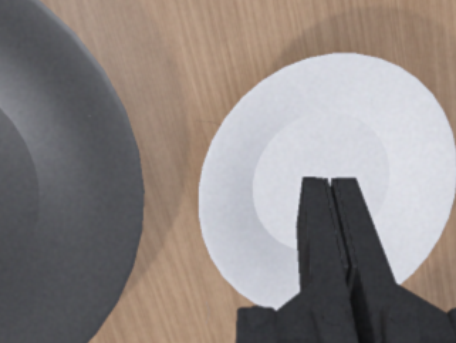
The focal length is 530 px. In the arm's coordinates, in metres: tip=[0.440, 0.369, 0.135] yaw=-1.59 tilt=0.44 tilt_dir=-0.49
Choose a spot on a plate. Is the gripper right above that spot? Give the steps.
Plate: pixel (326, 138)
Spot straight below the gripper: (237, 124)
Offset right in the image ≈ 0.051 m
Offset up in the image ≈ -0.012 m
Image right, in the arm's axes = (cos(yaw), sin(yaw)) = (cos(-1.59), sin(-1.59)) = (-0.019, -1.000)
Image up, in the arm's axes = (-sin(yaw), cos(yaw)) = (1.000, -0.019)
Move = offset right × image right + offset up × image up = 0.051 × (-0.019, -1.000) + (-0.012) × (1.000, -0.019) = (-0.013, -0.051) m
Goal = tip + move = (0.440, 0.369) + (-0.013, -0.051) = (0.427, 0.318) m
Length of the move = √((-0.013)² + (-0.051)²) = 0.053 m
Lined up (within 0.02 m)? 0.053 ≥ 0.02, so no
